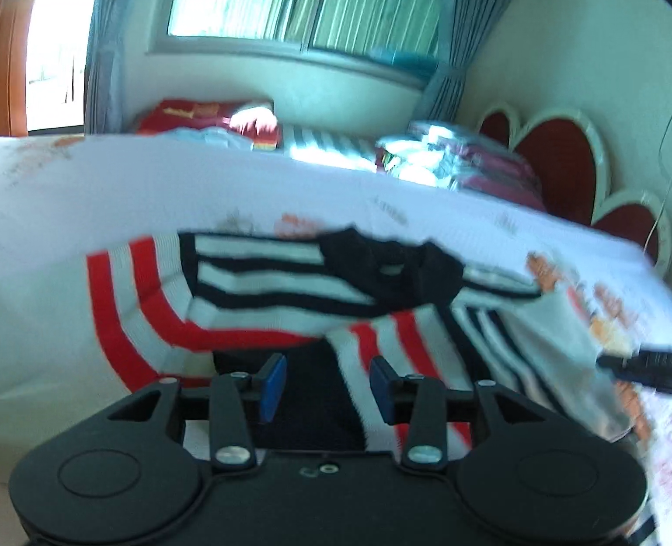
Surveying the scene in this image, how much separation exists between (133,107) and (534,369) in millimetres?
2015

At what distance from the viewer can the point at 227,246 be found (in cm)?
26.2

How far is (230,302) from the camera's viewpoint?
0.22 metres

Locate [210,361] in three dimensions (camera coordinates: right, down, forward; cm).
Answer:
(-7.4, 5.2, 17.9)

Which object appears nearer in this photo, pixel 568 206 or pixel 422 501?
pixel 422 501

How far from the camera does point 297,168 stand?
0.44 meters

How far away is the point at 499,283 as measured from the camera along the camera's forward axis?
0.33 m

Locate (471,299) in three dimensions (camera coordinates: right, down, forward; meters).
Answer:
(0.132, 0.025, 0.299)

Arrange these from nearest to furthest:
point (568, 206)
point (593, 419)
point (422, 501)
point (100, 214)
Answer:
point (422, 501) < point (593, 419) < point (100, 214) < point (568, 206)

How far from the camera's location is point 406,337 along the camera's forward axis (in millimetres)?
225

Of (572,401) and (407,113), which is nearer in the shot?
(572,401)

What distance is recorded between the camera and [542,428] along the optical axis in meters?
0.06

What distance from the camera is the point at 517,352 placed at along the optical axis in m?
0.25

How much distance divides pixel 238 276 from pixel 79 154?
36.1cm

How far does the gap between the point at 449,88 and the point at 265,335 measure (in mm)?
1895

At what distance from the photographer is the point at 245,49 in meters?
1.39

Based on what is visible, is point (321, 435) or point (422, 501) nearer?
point (422, 501)

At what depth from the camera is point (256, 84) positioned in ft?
4.96

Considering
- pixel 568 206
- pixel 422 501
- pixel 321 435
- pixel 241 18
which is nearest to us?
pixel 422 501

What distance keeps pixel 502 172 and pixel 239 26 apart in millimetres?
1577

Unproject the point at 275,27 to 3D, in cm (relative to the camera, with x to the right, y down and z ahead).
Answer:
(-33.1, -138.2, 142.8)

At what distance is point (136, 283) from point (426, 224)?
13.26 inches

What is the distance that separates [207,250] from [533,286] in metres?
0.36
